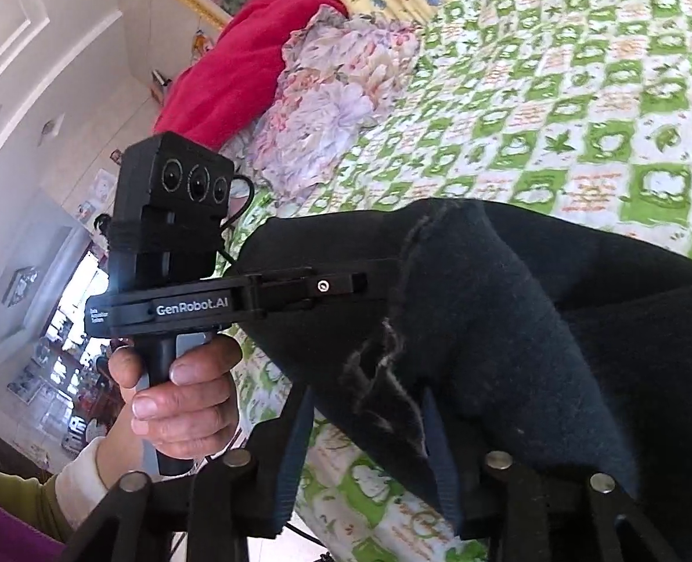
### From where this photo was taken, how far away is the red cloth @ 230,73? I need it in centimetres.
58.8 centimetres

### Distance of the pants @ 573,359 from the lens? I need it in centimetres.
8.4 centimetres

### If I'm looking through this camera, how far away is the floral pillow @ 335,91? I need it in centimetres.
57.1 centimetres

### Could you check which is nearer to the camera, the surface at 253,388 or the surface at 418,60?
the surface at 253,388

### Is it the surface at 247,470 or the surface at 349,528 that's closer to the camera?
the surface at 247,470

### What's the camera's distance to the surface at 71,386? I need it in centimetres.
319.1 centimetres

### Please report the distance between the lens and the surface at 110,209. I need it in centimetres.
224.8 centimetres

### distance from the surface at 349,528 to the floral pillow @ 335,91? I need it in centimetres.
62.4 centimetres

